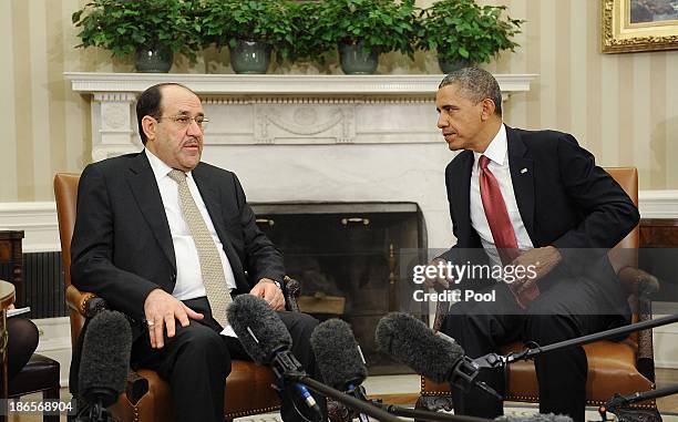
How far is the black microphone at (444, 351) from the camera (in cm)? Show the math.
Opposite edges: (375, 327), (501, 397)
True span across the view ≈ 23.9 cm
Apparent span = √((501 − 375)² + (397 − 327)²) = 144 px
Focal length ≈ 910 px
Distance = focal length × true span / apparent span = 910 × 23.9 / 144 = 151.0 cm
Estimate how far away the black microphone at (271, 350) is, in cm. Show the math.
Opposite edges: (239, 295), (316, 421)
True span across the view ≈ 24.8 cm
Apparent span = √((316 − 239)² + (421 − 295)²) = 148 px
Distance = focal length × true span / apparent span = 910 × 24.8 / 148 = 152.5 cm
